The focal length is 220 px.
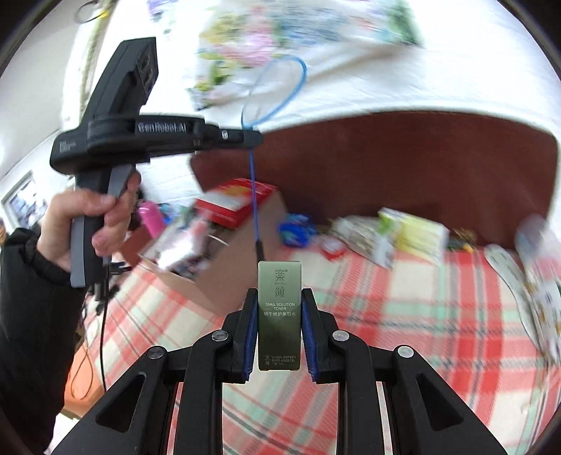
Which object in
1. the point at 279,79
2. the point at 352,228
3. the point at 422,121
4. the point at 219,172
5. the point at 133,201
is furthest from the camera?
the point at 219,172

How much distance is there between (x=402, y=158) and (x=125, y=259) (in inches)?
34.15

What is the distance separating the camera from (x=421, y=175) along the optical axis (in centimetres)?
26.9

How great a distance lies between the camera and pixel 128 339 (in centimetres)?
39.6

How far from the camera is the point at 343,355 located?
0.068m

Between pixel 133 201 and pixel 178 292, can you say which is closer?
pixel 133 201

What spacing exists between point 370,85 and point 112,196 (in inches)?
13.52

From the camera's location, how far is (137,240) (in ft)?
2.243

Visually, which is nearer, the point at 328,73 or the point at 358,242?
the point at 328,73

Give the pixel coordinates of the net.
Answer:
[281,91]

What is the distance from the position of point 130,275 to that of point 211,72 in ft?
2.290

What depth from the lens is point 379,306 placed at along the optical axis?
0.285 m

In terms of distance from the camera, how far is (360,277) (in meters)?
0.337

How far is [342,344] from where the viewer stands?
71mm

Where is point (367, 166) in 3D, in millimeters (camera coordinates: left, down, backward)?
(-140, -116, -314)

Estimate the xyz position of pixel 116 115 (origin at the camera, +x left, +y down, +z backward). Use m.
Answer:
(0.096, -0.072, -0.084)

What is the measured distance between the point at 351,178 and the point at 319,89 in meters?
0.162

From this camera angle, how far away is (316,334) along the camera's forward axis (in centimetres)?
8.0

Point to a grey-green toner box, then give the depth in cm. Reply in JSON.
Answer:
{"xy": [279, 315], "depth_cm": 10.1}

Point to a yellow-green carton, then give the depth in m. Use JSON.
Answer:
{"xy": [417, 233], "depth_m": 0.305}
